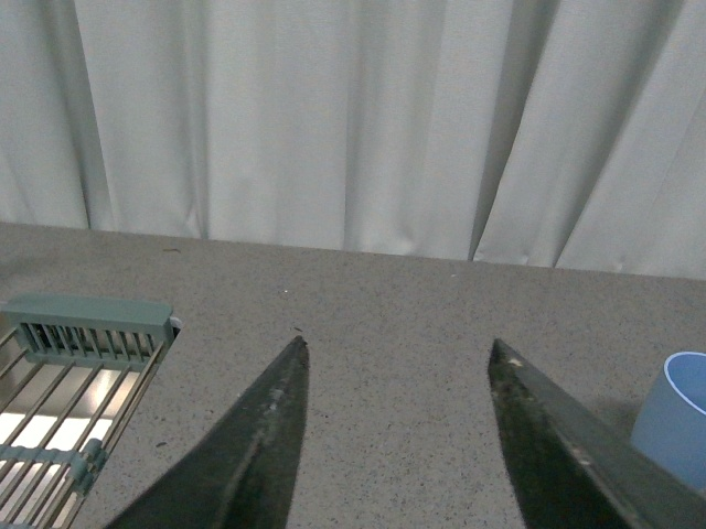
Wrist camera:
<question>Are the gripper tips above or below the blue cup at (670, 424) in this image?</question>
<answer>The gripper tips appear above the blue cup at (670, 424) in the image.</answer>
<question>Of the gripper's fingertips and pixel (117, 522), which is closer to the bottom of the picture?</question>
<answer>Pixel (117, 522) is nearer the bottom of the picture than the gripper's fingertips.</answer>
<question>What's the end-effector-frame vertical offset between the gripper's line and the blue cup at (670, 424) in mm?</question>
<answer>Should be 197 millimetres down.</answer>
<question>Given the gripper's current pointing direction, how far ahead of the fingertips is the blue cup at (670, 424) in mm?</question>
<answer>Roughly 147 millimetres ahead of the tips.</answer>
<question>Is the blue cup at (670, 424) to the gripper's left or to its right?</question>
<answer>I'd say right.</answer>
